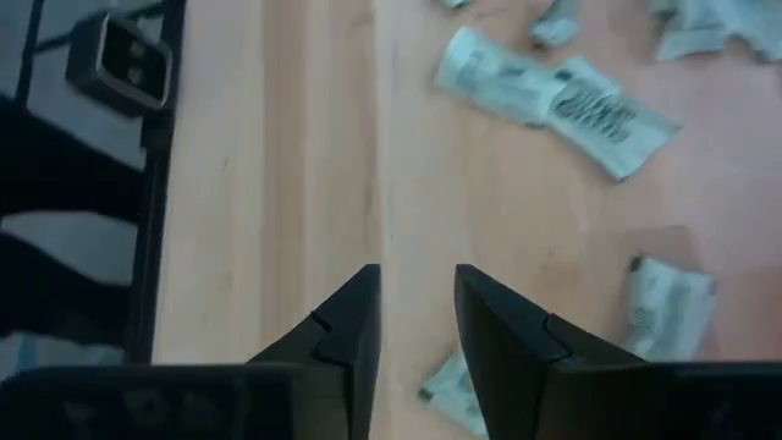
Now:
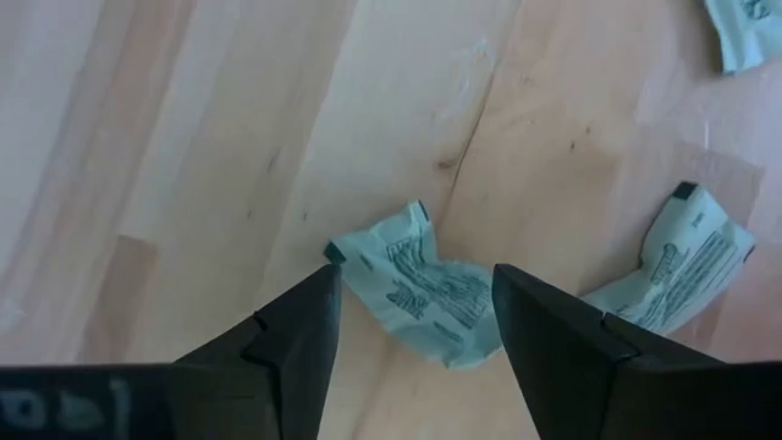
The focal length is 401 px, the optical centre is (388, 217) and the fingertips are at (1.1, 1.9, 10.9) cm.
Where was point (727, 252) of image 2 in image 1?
[690, 295]
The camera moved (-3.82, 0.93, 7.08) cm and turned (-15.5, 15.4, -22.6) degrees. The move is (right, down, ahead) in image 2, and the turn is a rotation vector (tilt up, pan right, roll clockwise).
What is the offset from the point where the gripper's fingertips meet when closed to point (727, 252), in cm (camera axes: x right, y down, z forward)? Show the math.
Same point in image 1: (690, 295)
Lens distortion: small
Corrected for the turn = (690, 295) rotated by (15.5, -15.4, 22.6) degrees = (517, 257)
Shift in x = 517 - 727 = -210 px
Pixels from centre = 517 - 388 = 129 px
Depth = (focal length · move right - pixels from centre · move ahead) / shift = (401 · (-3.82) - 129 · 7.08) / (-210) = (-1531.82 - 913.32) / (-210) = -2445.14 / (-210) = 11.6 cm
Right of the camera ≈ 10.0 cm
Down from the camera ≈ 1.0 cm
From the fingertips = (right, down, depth) - fingertips = (10.0, 1.0, 11.6) - (1.1, 1.9, 10.9) = (8.9, -0.9, 0.7) cm
Between the fingers? no
